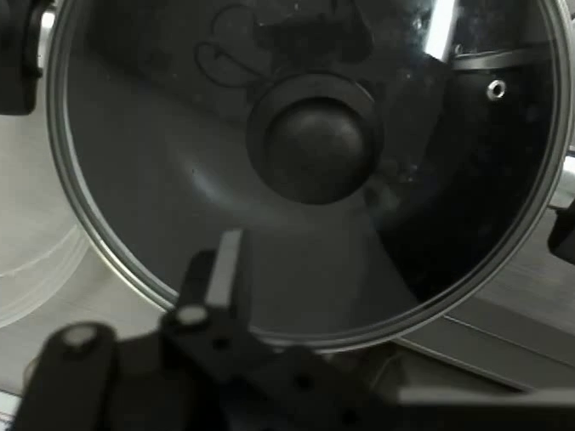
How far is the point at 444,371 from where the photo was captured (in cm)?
40.8

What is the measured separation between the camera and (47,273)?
1.428ft

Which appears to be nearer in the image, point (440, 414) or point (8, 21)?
point (440, 414)

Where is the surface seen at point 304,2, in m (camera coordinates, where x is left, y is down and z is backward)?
(-0.008, -0.094, -0.270)

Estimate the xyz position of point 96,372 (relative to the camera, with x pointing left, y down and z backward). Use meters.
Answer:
(0.031, 0.025, -0.102)

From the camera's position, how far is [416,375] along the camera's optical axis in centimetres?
40.3

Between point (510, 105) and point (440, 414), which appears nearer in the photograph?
point (440, 414)

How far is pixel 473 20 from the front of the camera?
26.9cm

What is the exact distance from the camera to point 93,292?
457 mm

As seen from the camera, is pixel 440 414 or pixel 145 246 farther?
pixel 145 246

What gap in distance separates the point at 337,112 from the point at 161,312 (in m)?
0.269

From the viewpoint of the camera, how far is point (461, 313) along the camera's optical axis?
17.20 inches

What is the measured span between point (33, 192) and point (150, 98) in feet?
0.580

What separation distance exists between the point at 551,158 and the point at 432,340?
173 mm

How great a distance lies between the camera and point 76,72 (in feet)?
0.947

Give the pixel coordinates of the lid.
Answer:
[310,242]

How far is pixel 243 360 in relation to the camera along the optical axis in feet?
0.344

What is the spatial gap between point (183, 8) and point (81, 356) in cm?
20.6
